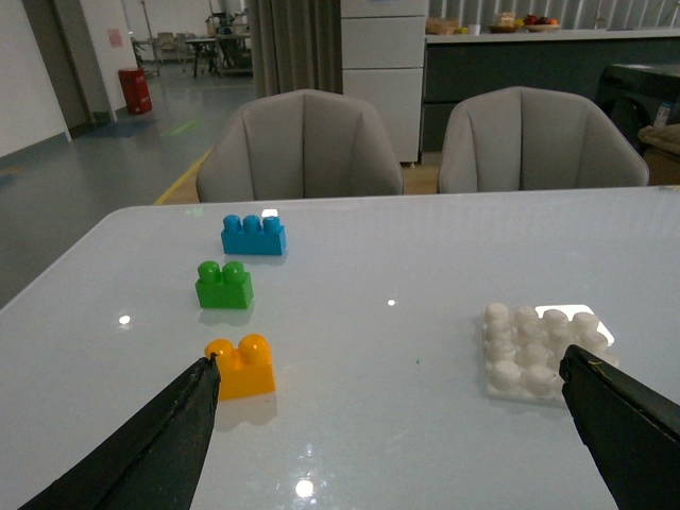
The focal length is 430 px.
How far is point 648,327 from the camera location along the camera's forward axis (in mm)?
490

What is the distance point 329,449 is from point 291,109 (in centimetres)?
87.7

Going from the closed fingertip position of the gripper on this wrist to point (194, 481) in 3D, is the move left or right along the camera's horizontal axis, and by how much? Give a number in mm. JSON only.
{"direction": "left", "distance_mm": 39}

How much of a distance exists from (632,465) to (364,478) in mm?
302

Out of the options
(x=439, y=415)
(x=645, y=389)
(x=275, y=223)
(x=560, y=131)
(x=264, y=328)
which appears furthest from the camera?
(x=560, y=131)

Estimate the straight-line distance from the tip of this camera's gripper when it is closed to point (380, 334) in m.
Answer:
0.408

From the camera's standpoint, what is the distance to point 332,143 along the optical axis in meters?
1.038

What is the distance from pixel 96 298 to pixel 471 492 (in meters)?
0.537

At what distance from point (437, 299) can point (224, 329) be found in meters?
0.276

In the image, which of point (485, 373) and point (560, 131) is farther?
point (560, 131)

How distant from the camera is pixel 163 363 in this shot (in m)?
0.470

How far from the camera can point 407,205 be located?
86.0 cm

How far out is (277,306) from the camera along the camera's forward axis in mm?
559

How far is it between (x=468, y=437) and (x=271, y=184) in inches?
33.00

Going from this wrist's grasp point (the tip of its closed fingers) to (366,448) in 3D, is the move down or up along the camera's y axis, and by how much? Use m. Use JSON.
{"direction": "down", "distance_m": 0.142}

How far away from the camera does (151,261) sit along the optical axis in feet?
2.245

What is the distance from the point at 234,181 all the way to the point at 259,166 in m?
0.082

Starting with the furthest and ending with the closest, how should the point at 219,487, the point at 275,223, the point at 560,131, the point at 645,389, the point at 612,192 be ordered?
the point at 560,131 → the point at 612,192 → the point at 275,223 → the point at 219,487 → the point at 645,389

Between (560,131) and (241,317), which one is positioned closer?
(241,317)

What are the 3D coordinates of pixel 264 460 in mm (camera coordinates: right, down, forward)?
(-65, 171, 361)

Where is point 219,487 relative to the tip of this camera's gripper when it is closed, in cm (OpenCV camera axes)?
(-10.7, 16.2, 24.0)

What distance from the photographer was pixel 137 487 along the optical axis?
0.216 feet

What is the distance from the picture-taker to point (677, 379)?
41.7cm

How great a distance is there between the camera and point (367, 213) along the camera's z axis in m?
0.834

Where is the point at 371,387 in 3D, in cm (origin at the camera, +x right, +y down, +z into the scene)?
(3.2, 12.8, 43.0)

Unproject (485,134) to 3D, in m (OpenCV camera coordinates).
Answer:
(0.351, -0.307, 1.021)

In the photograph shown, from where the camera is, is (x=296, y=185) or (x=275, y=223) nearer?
(x=275, y=223)
